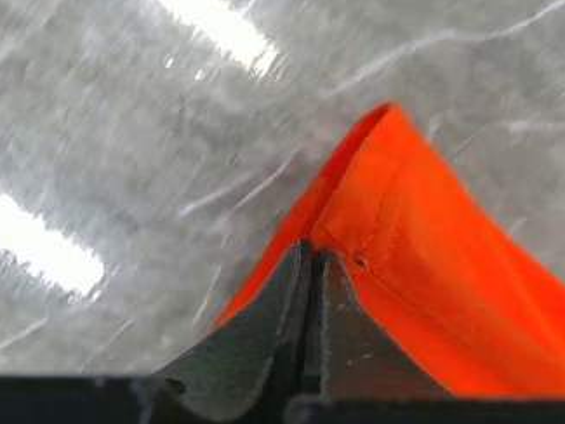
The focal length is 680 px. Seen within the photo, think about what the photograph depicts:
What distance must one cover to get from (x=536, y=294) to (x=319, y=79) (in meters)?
0.099

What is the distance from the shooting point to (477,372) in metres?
0.207

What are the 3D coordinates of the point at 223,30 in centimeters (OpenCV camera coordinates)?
(-1.7, -5.3, 19.8)

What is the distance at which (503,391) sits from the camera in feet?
0.678

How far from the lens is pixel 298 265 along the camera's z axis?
0.435 ft

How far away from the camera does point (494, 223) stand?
0.216 meters

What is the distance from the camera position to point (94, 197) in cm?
20.1

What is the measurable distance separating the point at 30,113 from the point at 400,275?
0.380 feet

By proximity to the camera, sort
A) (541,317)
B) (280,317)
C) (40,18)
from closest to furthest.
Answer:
(280,317)
(40,18)
(541,317)

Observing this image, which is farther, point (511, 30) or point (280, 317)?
point (511, 30)

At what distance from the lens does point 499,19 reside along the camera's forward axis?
206 millimetres

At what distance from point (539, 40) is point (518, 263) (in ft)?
0.236

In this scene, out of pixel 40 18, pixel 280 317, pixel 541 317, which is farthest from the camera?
pixel 541 317

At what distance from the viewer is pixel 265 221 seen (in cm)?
20.8

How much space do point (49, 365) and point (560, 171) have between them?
6.68 inches

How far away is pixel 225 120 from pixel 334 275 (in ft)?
0.293

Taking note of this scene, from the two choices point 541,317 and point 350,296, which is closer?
point 350,296

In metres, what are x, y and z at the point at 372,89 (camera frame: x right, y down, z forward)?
(0.028, -0.037, 0.205)

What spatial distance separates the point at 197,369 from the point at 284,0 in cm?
14.0

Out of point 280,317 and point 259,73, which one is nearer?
point 280,317

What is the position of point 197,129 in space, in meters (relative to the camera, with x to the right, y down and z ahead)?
(-0.024, -0.024, 0.201)

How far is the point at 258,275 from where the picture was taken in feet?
0.686

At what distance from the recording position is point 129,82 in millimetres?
197
